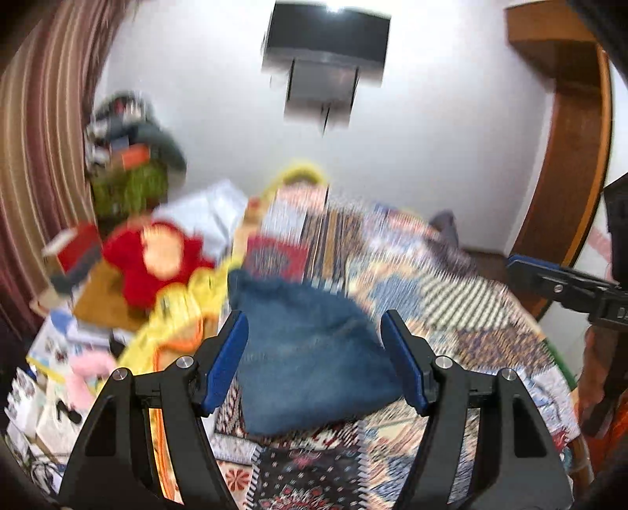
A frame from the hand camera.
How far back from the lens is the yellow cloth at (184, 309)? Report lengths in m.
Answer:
0.393 m.
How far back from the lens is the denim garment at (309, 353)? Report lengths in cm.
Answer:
33.0 cm.
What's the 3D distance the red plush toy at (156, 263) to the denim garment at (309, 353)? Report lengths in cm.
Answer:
42.2 cm.
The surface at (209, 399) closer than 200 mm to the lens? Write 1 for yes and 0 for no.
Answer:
1
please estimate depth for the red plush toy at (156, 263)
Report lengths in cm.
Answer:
48.8 cm.
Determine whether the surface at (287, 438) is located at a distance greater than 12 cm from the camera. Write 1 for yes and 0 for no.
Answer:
1
